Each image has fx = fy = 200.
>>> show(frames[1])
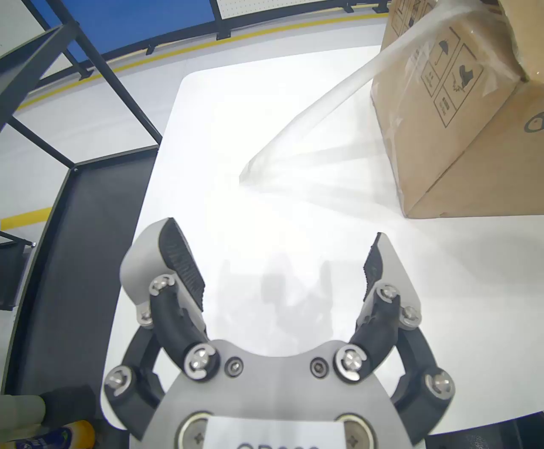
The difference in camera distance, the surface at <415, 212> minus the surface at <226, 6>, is -141.8 cm.
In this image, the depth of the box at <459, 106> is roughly 13.8 cm.
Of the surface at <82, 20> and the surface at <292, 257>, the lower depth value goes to the surface at <292, 257>.
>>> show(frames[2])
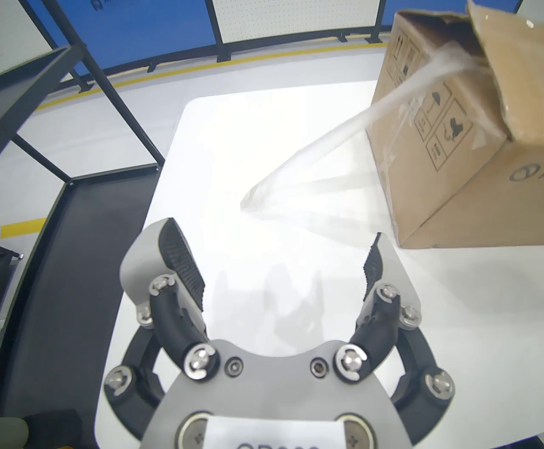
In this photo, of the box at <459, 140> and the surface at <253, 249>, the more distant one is the surface at <253, 249>.
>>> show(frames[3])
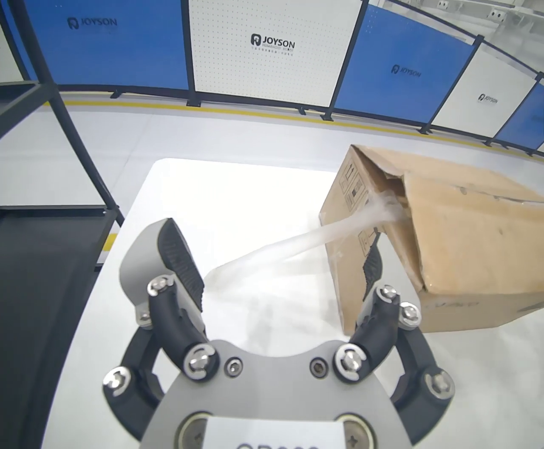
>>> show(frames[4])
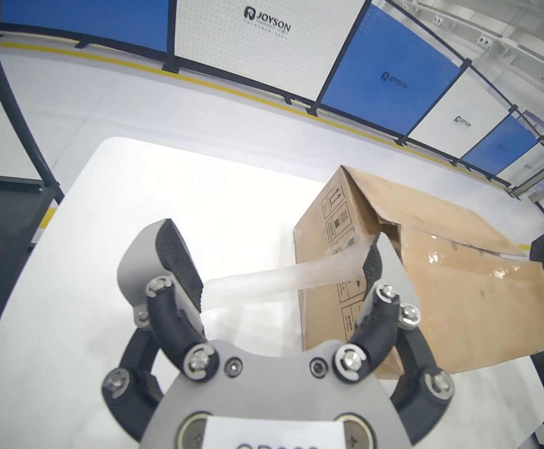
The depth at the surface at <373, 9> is 160.6 cm.
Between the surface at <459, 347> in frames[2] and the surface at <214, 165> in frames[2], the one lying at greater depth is the surface at <214, 165> in frames[2].
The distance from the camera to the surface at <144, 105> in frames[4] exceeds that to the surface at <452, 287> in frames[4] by 122.4 cm.
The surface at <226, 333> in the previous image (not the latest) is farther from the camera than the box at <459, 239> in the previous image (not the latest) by 7.5 cm.
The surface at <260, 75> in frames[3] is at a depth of 198.4 cm.
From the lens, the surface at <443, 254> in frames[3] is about 17.8 cm away.
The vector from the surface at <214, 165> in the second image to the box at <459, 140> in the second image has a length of 32.1 cm.
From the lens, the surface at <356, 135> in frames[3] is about 227.1 cm away.
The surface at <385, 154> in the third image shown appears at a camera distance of 29.0 cm.
